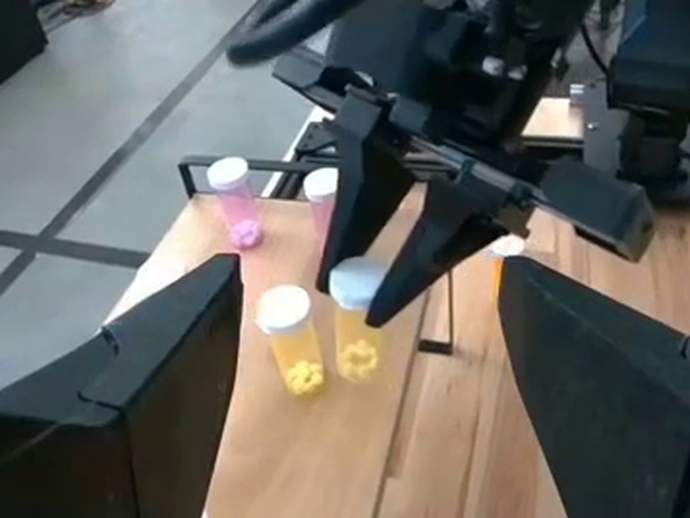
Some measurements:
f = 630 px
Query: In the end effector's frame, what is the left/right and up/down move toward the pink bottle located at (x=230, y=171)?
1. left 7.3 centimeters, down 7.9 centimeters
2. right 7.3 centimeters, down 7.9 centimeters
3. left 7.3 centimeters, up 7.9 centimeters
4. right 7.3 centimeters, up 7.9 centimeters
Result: 1.
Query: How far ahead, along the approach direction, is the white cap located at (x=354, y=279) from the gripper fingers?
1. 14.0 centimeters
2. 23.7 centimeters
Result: 1.
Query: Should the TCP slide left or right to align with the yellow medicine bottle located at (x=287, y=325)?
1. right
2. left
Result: 2.
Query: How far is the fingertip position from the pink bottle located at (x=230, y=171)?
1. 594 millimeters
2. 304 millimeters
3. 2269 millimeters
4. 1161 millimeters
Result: 2.
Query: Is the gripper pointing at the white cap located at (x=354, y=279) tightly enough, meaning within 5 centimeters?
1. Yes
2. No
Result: 2.
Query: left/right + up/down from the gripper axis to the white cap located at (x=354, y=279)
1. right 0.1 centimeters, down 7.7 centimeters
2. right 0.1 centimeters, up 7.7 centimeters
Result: 1.
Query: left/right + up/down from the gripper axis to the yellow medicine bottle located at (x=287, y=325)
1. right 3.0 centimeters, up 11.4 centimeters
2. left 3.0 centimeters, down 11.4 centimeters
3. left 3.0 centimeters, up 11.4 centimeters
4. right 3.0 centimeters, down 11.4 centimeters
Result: 2.
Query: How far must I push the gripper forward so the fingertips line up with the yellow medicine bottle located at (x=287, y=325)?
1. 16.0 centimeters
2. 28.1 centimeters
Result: 1.
